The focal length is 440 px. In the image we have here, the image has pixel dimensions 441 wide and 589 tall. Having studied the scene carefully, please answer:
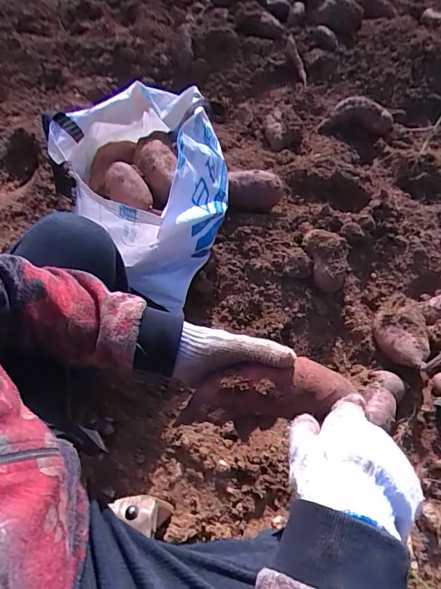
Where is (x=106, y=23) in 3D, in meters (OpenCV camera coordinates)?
(-0.386, -0.913, 1.467)

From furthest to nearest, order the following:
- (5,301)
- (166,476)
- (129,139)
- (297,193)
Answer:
1. (297,193)
2. (129,139)
3. (166,476)
4. (5,301)

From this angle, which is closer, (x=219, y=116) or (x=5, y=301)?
(x=5, y=301)

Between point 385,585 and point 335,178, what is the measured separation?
2.976 ft

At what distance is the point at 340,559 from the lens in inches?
10.01

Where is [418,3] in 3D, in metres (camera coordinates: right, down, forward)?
(0.569, -0.835, 1.252)

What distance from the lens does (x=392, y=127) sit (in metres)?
1.134

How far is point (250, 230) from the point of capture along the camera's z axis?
3.185ft

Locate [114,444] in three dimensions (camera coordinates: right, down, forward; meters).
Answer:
(-0.194, 0.275, 0.798)

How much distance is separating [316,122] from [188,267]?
0.578 meters

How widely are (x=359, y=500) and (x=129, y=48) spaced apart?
1411 mm

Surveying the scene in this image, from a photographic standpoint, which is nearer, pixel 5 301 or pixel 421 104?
pixel 5 301

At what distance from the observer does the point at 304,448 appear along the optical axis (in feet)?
1.094

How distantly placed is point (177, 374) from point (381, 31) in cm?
114.2

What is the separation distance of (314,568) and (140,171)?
0.764 metres

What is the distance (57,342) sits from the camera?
435 millimetres

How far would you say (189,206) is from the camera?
0.795 meters

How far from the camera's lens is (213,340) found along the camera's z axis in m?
0.443

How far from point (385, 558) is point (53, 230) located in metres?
0.477

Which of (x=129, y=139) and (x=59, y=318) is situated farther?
(x=129, y=139)

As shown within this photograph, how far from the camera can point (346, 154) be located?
1.106 m

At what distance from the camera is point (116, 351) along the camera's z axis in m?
0.434

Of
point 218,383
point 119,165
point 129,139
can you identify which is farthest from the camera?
point 129,139
